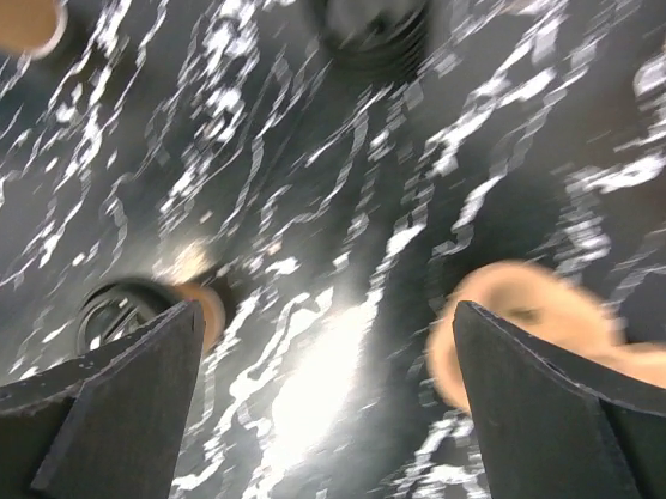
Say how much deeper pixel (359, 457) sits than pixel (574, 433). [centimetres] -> 31.8 centimeters
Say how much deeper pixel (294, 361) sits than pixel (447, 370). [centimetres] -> 8.1 centimeters
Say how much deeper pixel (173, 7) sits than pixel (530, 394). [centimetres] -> 32.1 centimeters
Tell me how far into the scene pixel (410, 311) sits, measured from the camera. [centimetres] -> 38.9 centimeters
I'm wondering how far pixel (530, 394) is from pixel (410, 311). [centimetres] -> 29.8 centimeters
